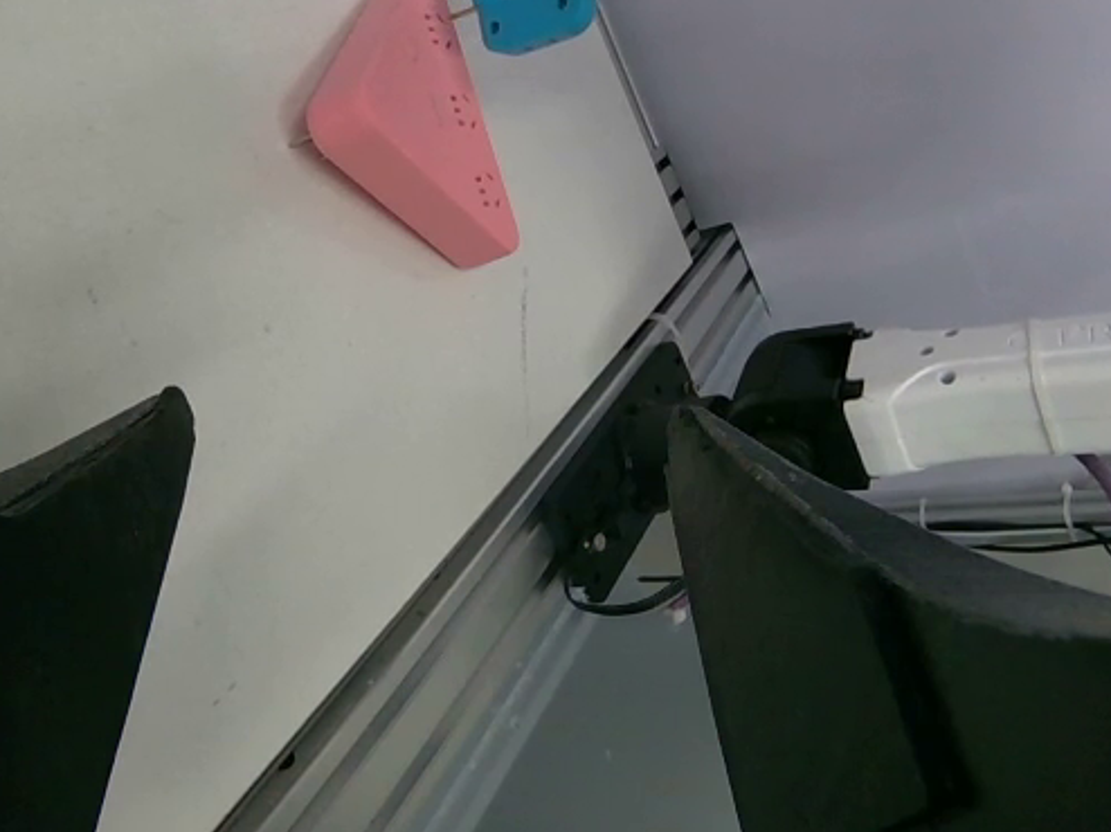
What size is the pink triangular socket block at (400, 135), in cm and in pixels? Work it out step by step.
True size ≈ 11.6 cm
Endpoints: (361, 14), (436, 247)
Size in the image = √((436 - 361)² + (247 - 14)²) = 245 px
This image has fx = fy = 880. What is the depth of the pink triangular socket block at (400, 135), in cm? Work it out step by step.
Distance = focal length × true size / size in the image = 880 × 11.6 / 245 = 41.7 cm
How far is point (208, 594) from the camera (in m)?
0.32
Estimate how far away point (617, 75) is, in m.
0.66
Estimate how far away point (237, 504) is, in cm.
33.5
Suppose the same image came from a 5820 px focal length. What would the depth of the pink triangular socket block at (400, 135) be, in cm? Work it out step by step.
Distance = focal length × true size / size in the image = 5820 × 11.6 / 245 = 275.6 cm
